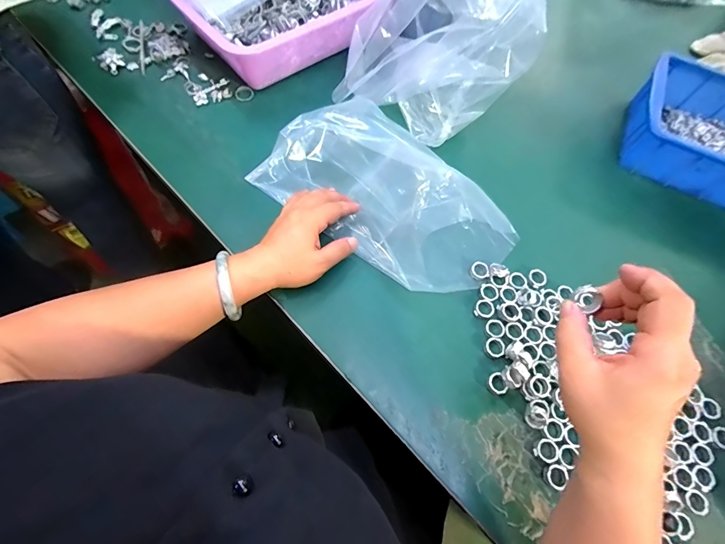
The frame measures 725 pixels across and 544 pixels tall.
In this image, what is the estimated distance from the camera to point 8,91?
16.82 inches

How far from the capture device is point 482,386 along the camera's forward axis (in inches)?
14.55

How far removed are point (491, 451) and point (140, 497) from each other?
290 millimetres

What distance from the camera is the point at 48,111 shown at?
18.86 inches

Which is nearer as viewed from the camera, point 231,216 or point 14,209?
point 231,216

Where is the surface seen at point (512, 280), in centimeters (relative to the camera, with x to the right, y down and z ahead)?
(16.9, 1.0, 41.5)

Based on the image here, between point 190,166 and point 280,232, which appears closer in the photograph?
point 280,232

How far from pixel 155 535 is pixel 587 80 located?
0.76 m

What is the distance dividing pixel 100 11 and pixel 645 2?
0.94 meters

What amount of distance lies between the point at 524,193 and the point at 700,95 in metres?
0.31

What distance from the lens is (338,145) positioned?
16.92 inches

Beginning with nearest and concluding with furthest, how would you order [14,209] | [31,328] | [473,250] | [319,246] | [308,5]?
[31,328] < [319,246] < [473,250] < [308,5] < [14,209]

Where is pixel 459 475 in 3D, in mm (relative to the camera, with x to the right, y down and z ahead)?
(88, 184, 332)

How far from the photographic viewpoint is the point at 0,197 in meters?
1.03

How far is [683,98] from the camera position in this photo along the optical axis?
54.1 centimetres

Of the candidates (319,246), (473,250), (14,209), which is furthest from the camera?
(14,209)

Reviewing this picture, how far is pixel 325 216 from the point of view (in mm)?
376

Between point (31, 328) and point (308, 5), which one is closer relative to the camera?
point (31, 328)

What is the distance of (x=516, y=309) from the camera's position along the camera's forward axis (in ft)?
1.30

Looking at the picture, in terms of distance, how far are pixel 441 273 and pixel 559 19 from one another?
573 millimetres

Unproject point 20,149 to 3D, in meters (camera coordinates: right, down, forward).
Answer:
(-0.450, -0.161, 0.482)

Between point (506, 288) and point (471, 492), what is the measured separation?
20.7cm

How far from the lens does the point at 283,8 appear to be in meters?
0.52
